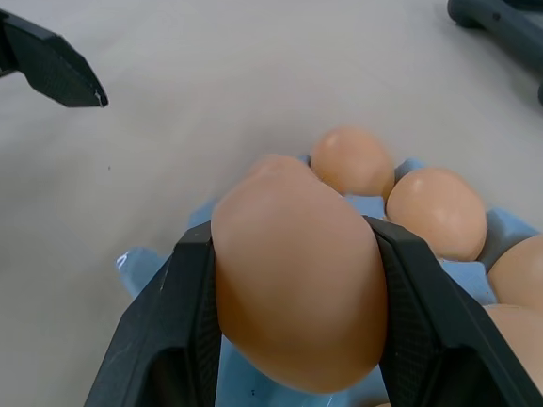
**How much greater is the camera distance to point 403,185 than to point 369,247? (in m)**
around 0.091m

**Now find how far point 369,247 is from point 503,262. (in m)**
around 0.104m

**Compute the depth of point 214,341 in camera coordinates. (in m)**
around 0.069m

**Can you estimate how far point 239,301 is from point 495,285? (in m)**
around 0.119m

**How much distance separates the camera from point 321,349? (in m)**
around 0.069m

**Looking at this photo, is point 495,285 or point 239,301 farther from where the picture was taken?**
point 495,285

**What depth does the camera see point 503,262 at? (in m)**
around 0.147m

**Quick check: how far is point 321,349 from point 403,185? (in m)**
around 0.114m

